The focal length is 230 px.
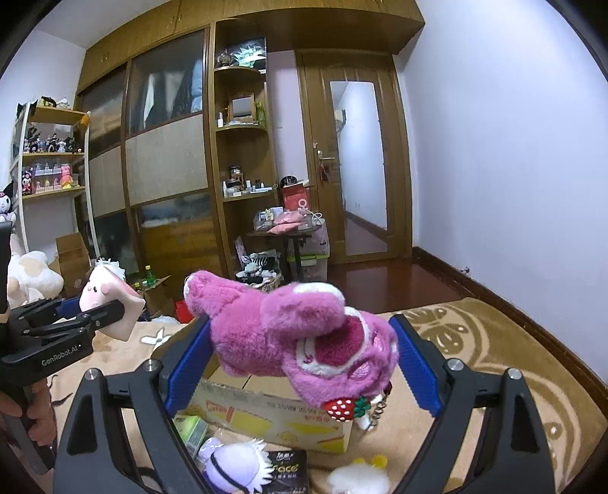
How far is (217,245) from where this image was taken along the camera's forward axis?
1388mm

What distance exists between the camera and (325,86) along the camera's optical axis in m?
1.661

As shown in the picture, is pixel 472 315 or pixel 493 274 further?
pixel 493 274

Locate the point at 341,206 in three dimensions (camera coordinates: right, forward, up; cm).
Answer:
(32.3, 197.0, 39.3)

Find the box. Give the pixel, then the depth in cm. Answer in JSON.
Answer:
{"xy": [266, 409], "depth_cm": 18.7}

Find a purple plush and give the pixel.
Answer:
[231,463]

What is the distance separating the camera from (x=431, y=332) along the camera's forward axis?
1.239 feet

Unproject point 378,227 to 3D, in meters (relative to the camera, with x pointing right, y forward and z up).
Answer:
(0.691, 2.071, 0.232)

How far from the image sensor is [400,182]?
6.275ft

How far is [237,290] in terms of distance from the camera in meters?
0.113

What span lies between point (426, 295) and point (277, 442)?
4.925 feet

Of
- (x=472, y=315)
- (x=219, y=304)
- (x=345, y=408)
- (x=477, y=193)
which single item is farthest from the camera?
(x=477, y=193)

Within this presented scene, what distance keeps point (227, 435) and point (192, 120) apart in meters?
1.529

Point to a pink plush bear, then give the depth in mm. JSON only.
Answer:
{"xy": [296, 338], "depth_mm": 89}

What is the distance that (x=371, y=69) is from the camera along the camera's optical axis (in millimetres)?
1614

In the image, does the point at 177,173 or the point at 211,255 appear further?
the point at 211,255

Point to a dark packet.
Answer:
[285,467]

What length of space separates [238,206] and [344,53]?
173.4 cm

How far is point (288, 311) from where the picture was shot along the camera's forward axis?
3.47 inches

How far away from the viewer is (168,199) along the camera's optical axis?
4.578 ft

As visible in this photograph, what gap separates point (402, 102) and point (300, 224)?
1621 millimetres
